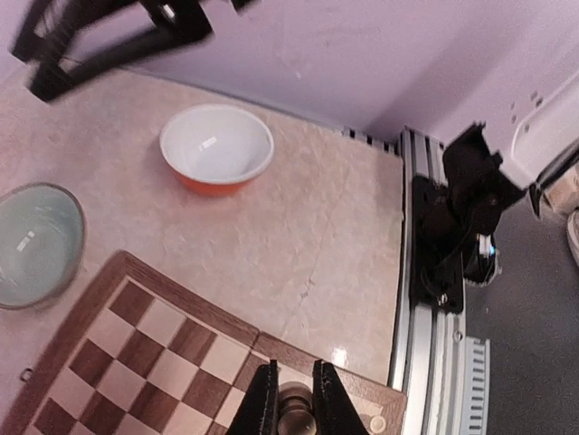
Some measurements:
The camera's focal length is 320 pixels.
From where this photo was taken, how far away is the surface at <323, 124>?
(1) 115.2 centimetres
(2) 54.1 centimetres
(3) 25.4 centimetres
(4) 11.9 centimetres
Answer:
(2) 54.1 centimetres
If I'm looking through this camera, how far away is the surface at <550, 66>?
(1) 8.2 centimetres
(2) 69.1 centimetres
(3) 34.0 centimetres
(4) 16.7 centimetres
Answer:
(3) 34.0 centimetres
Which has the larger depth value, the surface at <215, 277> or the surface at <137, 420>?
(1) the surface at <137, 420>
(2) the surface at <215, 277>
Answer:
(2) the surface at <215, 277>
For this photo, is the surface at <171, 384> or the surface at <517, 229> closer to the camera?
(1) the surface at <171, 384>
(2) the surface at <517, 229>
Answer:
(1) the surface at <171, 384>
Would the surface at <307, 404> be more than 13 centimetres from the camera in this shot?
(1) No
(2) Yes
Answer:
(1) No
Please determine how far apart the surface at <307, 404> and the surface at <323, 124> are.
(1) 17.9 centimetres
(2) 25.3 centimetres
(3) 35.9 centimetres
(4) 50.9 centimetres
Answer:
(4) 50.9 centimetres
